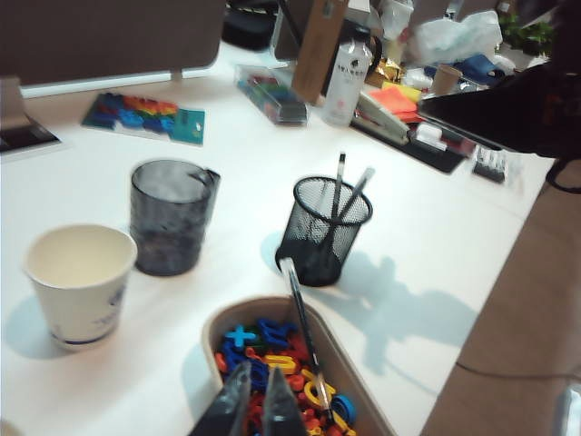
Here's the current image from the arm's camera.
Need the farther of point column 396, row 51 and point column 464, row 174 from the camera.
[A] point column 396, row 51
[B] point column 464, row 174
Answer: A
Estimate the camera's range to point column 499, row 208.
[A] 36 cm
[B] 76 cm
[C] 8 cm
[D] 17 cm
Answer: B
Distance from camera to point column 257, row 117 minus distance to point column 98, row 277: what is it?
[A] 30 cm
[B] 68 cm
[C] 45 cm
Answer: C
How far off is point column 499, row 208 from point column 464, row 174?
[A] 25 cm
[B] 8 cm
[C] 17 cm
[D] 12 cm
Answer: D
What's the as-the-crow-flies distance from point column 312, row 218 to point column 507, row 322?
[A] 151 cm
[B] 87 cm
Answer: A
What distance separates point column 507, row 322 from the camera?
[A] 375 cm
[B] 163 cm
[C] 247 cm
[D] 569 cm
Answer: B
